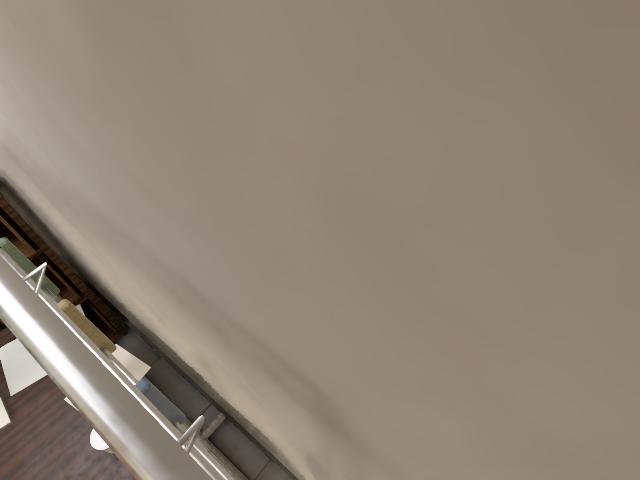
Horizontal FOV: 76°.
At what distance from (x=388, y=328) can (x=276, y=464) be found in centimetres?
204.7

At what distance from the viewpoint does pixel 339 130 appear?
187mm

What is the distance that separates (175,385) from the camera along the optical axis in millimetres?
2354

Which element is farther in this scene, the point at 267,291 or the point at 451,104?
the point at 267,291

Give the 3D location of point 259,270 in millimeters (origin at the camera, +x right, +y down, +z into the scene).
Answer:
(-56, 28, 382)

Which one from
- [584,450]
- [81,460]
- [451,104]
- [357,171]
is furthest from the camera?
[81,460]

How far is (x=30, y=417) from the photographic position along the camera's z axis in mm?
1525

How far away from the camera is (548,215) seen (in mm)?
146

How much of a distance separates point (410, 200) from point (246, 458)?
2.283 meters

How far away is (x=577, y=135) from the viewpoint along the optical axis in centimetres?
12.2

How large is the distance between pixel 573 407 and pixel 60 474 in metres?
1.733

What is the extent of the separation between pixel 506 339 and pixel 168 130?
0.268 metres

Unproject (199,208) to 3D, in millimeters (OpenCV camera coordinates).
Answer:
(-111, -29, 377)

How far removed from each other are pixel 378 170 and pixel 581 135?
0.084m

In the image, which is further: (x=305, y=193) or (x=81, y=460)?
(x=81, y=460)

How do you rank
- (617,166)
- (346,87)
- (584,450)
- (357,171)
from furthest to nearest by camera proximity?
(584,450)
(357,171)
(346,87)
(617,166)

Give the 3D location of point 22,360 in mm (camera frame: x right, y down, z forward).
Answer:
(-1206, 488, 1658)

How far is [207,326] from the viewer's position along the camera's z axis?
0.780 meters

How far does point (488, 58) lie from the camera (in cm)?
12.4

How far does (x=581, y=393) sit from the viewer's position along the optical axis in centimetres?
19.8

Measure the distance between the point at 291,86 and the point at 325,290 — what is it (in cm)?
16.8

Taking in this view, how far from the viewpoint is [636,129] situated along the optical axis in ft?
0.364

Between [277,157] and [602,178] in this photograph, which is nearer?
[602,178]
